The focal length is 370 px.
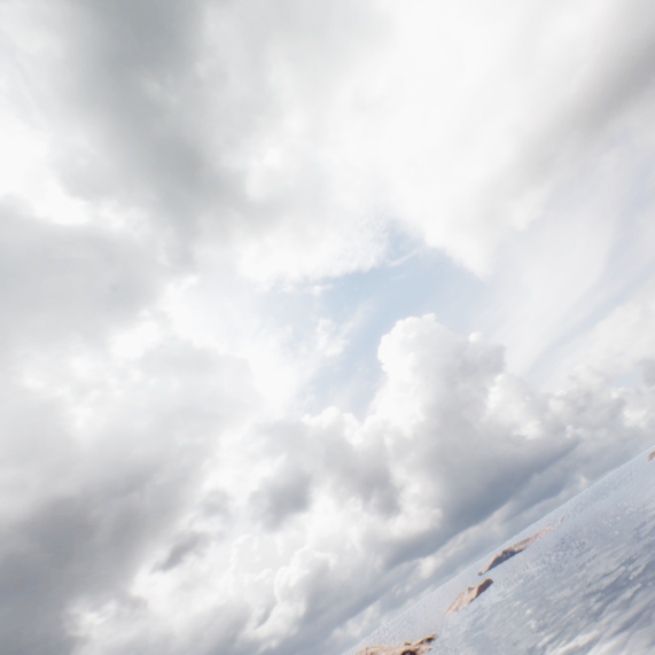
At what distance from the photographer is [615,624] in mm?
50514

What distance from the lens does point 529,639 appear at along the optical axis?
220 ft

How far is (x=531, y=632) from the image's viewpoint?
69770 millimetres

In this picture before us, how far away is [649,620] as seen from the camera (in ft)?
149

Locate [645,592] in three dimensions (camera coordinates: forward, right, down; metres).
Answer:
(53.84, 48.28, 39.93)

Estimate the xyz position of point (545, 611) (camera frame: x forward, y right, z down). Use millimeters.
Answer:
(76303, 46659, 60212)

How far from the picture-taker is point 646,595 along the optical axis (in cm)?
5253

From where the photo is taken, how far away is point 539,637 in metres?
64.6

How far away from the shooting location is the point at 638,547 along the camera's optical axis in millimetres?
76028

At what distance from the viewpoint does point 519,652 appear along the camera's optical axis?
212 ft

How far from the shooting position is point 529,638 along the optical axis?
67758mm
